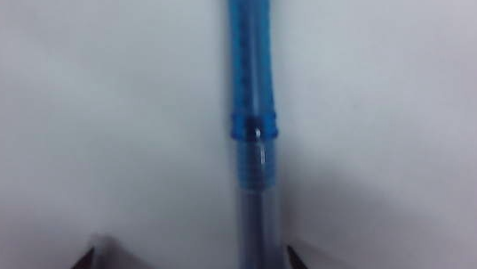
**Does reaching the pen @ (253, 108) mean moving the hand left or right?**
I'm going with right.

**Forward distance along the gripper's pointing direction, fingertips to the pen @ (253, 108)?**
About 0.7 inches along the axis.

